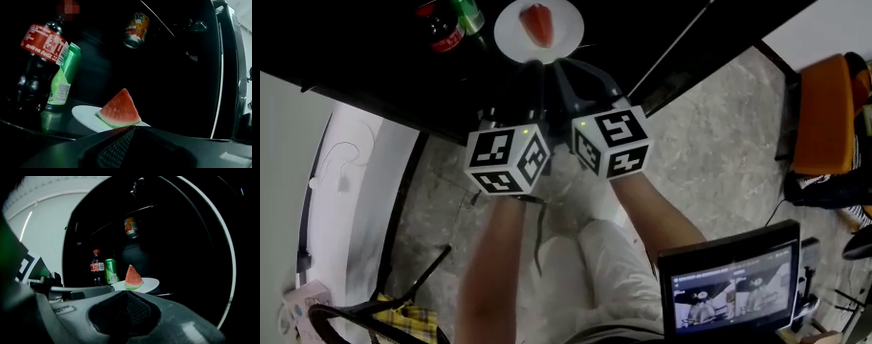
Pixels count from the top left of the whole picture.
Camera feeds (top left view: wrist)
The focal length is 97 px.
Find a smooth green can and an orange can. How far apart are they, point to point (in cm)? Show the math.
Smooth green can: at (63, 77), depth: about 14.1 cm
Orange can: at (138, 30), depth: about 24.3 cm
Gap in the image plane: about 17.7 cm
Depth gap = 24.3 - 14.1 = 10.2 cm
Straight-line distance = sqrt(gap in the image plane^2 + depth gap^2) = sqrt(17.7^2 + 10.2^2) = 20.4 cm
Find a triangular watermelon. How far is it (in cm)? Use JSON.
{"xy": [120, 110], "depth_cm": 15.5}
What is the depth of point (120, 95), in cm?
16.0
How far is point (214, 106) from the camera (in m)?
0.15
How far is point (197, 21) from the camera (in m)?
0.20
